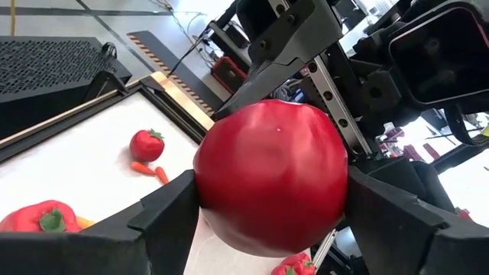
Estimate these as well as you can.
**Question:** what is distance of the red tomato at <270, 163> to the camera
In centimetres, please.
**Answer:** 8.4 cm

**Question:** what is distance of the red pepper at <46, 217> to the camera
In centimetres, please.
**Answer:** 28.0 cm

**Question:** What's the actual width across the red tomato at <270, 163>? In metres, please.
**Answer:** 0.057 m

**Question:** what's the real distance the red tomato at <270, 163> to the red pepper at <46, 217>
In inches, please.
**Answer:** 12.5 in

